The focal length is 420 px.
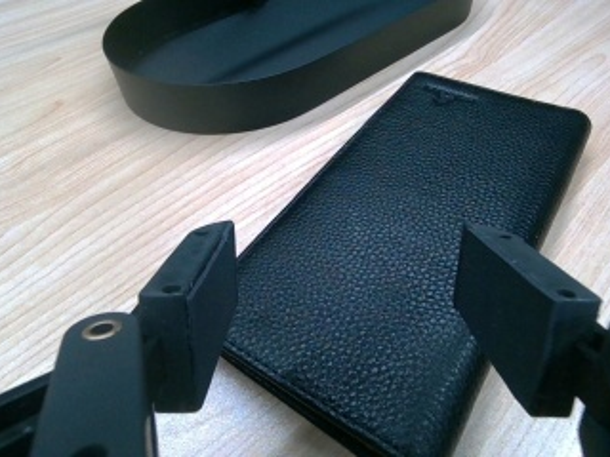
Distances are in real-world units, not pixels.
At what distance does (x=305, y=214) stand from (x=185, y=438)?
90 millimetres

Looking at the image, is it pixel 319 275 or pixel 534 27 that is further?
pixel 534 27

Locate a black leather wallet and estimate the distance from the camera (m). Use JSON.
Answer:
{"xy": [418, 219], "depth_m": 0.162}

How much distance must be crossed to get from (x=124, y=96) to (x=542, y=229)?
231 mm

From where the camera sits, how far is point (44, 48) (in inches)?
12.41

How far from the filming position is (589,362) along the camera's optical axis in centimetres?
6.5

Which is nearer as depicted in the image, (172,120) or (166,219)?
(166,219)

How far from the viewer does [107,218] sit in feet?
0.636

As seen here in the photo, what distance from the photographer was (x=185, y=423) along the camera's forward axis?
13.1 centimetres

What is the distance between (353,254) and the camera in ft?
0.502

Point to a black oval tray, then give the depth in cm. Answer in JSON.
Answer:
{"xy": [189, 105], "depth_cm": 22.0}

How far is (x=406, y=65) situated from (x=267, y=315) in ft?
0.685

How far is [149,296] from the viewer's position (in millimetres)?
69

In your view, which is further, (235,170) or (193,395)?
(235,170)

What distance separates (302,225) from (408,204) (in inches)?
1.73

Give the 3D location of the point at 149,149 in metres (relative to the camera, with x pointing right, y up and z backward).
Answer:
(-0.085, 0.043, -0.226)

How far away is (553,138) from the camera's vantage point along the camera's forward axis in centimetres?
18.9

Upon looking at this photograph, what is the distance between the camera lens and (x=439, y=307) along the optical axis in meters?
0.137

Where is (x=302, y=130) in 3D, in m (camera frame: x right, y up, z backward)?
(-0.002, 0.055, -0.232)
